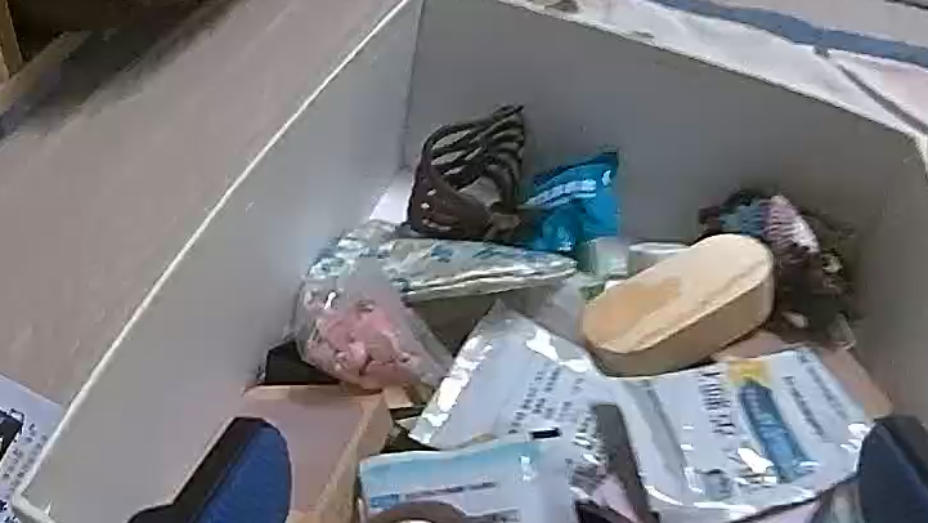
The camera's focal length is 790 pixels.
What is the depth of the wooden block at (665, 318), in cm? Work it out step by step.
Physical size ≈ 8.4 cm
Opposite edges: (592, 355), (773, 265)
Size in the image = √((773 - 592)² + (355 - 265)²) = 202 px
Distance = focal length × physical size / size in the image = 790 × 8.4 / 202 = 32.9 cm
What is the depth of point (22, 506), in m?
0.135
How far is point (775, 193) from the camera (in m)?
0.399
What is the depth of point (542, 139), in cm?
40.9
